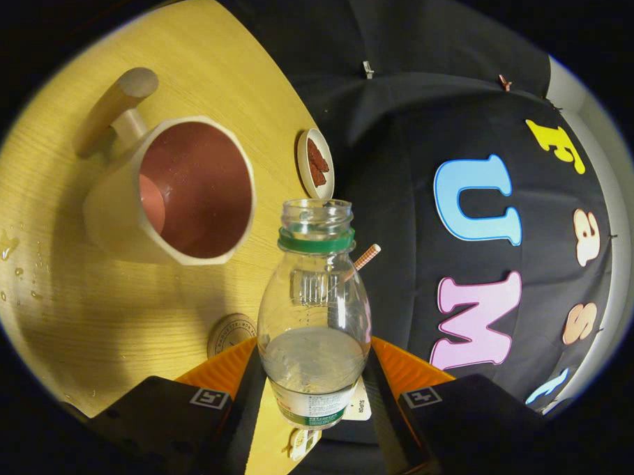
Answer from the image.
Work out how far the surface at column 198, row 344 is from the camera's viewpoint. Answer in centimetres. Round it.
Roughly 20 centimetres from the viewpoint.
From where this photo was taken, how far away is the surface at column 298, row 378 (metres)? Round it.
0.10 metres from the camera.
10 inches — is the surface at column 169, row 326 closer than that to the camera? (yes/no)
Yes
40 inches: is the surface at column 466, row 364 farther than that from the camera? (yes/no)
No
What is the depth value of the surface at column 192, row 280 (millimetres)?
Depth: 216 millimetres.
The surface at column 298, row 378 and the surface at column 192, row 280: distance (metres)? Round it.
roughly 0.17 metres
